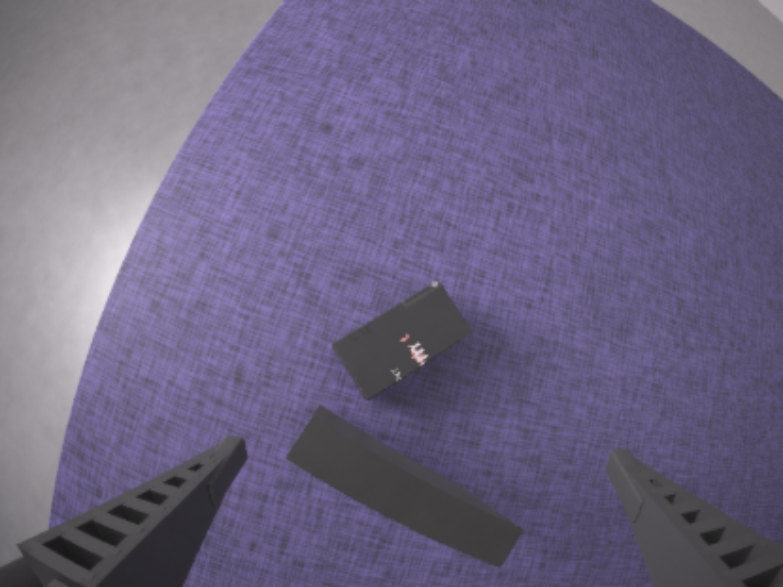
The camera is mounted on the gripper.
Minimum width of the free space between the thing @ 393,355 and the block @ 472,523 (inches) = 0.8
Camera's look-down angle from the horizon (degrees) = 75
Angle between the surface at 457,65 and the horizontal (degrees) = 0
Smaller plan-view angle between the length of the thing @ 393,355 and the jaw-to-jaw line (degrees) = 36
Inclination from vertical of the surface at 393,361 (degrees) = 90
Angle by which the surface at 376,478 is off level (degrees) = 0
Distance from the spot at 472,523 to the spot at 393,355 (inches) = 4.7
